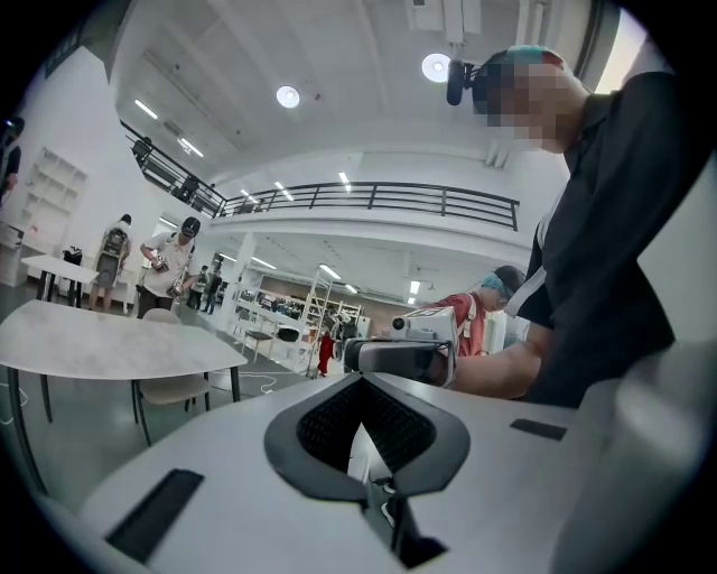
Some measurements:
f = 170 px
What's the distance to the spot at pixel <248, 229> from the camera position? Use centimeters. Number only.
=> 368.9
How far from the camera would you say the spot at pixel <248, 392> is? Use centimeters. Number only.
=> 151.7
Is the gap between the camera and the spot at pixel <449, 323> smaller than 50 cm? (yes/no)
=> Yes.
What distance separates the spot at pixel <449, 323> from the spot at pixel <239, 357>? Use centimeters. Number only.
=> 111.1
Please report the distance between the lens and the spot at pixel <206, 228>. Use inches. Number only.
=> 167.4
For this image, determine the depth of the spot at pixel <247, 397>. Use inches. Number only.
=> 56.3
